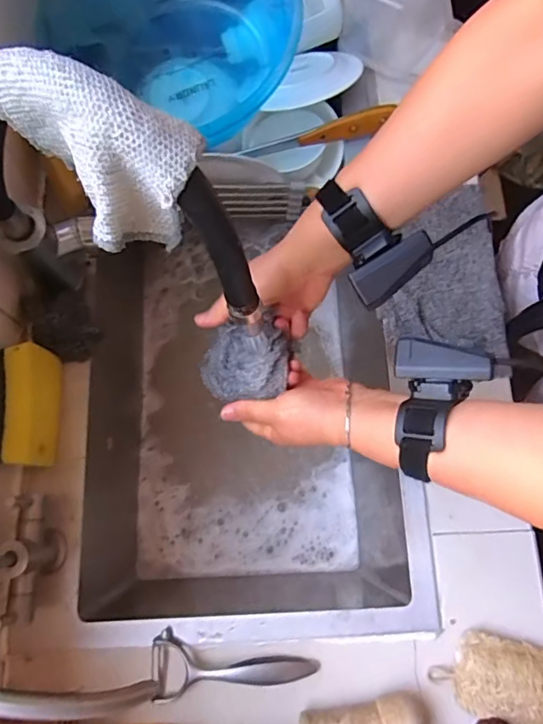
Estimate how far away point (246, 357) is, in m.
0.447
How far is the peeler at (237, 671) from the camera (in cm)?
47.7
